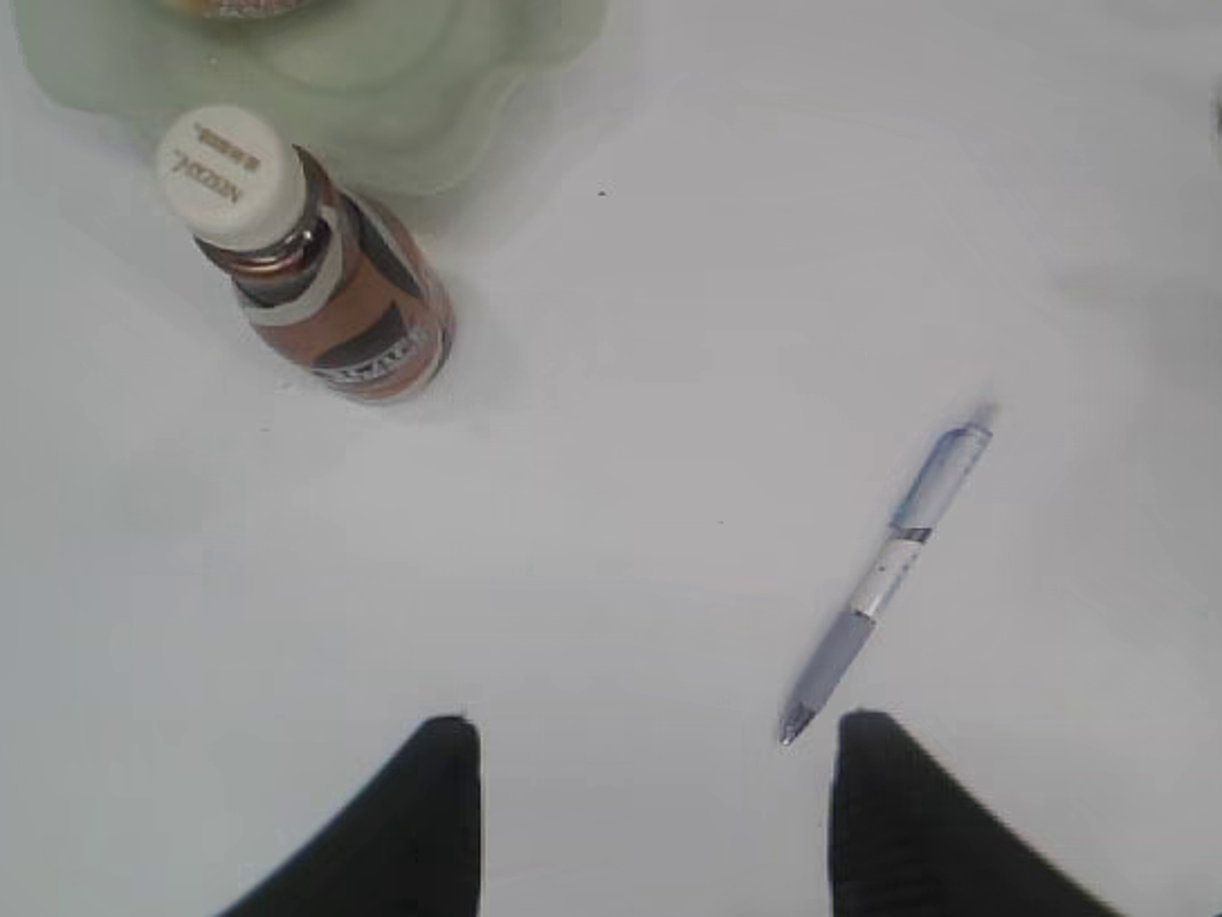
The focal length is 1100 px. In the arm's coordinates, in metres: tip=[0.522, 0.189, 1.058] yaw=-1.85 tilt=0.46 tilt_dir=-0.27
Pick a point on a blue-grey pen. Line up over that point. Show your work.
Blue-grey pen: pixel (892, 574)
Spot straight below the gripper: (649, 659)
Offset right in the image ≈ 0.090 m
Offset up in the image ≈ 0.032 m
Image right, in the arm's axes = (cos(yaw), sin(yaw)) = (cos(-1.85), sin(-1.85)) = (-0.276, -0.961)
Image up, in the arm's axes = (-sin(yaw), cos(yaw)) = (0.961, -0.276)
Move = offset right × image right + offset up × image up = 0.090 × (-0.276, -0.961) + 0.032 × (0.961, -0.276) = (0.006, -0.095) m
Goal = tip + move = (0.522, 0.189) + (0.006, -0.095) = (0.528, 0.094) m
Length of the move = √(0.006² + (-0.095)²) = 0.095 m
Lined up already (within 0.02 m)? 0.095 ≥ 0.02, so no
